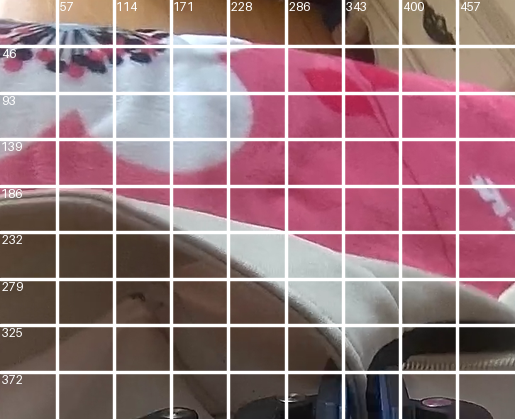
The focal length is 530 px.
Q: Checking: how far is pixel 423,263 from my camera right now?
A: Around 28.1 cm.
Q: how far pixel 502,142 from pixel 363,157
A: Around 16.4 cm.
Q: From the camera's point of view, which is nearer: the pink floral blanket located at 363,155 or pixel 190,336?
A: Pixel 190,336.
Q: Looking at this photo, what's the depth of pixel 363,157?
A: Around 31.2 cm.
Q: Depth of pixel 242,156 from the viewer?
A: Around 27.0 cm.
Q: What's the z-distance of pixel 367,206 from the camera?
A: Around 28.9 cm.
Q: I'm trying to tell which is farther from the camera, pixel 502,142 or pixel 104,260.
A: Pixel 502,142.
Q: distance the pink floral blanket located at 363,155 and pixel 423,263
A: Around 7.5 cm.
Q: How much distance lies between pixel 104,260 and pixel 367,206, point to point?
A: Around 16.8 cm.
